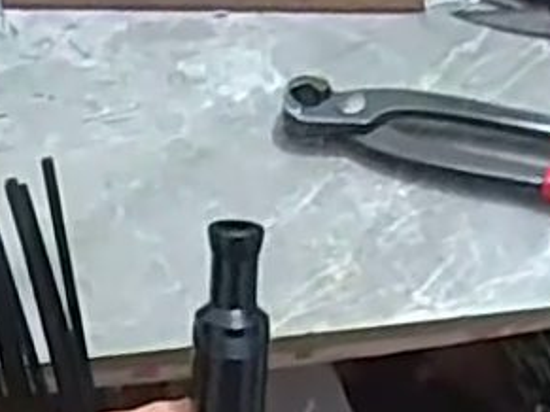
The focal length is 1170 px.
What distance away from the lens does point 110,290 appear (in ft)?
1.375

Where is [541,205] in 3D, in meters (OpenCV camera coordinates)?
(0.097, 0.000, 0.440)

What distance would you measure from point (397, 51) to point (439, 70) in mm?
20

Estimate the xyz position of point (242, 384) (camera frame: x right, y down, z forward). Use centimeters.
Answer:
(-0.8, 4.3, 27.9)

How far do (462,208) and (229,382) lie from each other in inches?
7.33

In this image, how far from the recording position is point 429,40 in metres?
0.496

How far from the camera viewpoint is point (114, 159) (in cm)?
45.3

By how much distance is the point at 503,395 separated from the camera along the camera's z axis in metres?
1.224

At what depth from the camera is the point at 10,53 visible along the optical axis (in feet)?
1.609

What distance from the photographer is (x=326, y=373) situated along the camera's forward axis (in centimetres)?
115.6

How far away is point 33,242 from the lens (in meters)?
0.253

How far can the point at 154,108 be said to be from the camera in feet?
1.540

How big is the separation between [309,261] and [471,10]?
152 mm

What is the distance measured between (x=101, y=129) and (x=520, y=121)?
163mm

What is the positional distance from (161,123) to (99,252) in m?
0.065

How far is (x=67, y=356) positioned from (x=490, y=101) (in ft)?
0.849

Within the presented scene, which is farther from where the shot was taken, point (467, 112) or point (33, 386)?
point (467, 112)

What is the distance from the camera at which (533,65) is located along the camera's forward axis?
0.484 meters

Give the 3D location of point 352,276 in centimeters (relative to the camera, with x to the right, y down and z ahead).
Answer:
(2.7, 2.5, 42.1)
